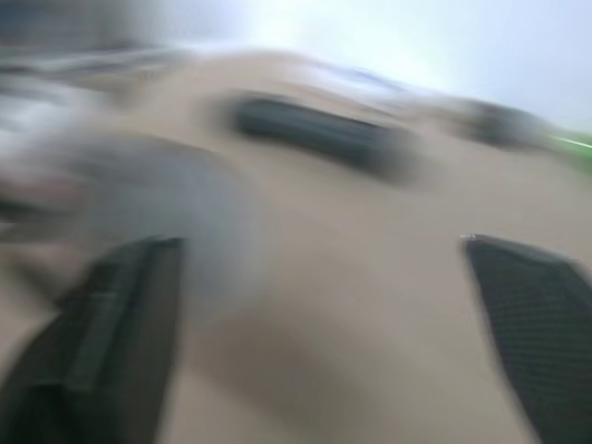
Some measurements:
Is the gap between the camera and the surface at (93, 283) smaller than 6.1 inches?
yep
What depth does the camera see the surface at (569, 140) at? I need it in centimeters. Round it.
51 centimeters
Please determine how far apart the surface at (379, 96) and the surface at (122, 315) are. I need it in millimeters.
619 millimeters
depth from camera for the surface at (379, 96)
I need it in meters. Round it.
0.63 meters
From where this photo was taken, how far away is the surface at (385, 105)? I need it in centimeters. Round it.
62 centimeters
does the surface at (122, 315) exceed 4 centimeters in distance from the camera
yep
